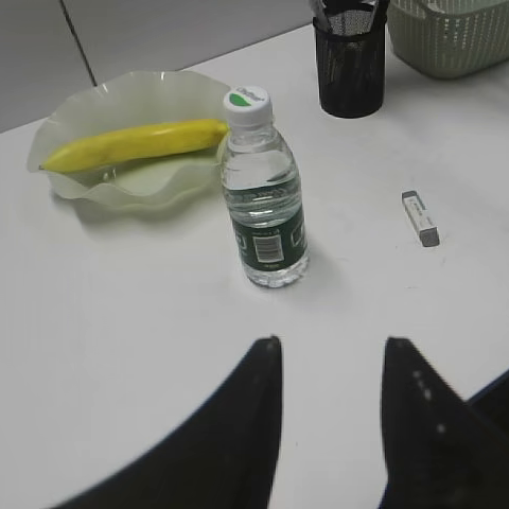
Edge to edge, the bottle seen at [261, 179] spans 2in.
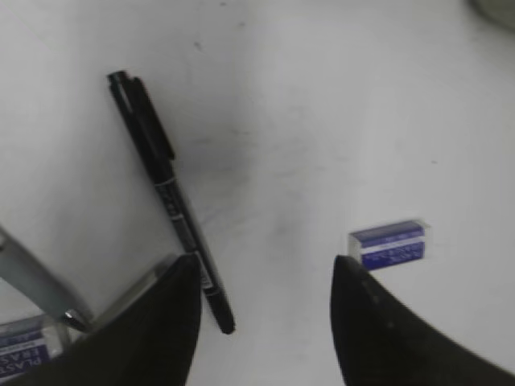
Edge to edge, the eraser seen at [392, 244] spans 1in.
